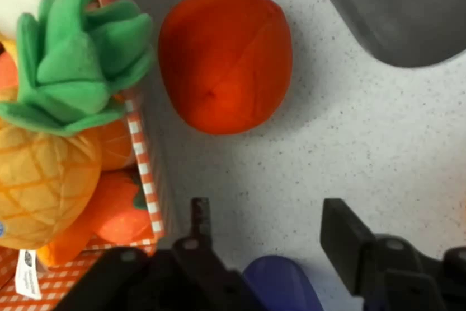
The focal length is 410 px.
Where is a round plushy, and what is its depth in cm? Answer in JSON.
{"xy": [225, 36], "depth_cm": 19.7}
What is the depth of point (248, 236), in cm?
31.2
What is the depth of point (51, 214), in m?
0.209
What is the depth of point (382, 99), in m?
0.260
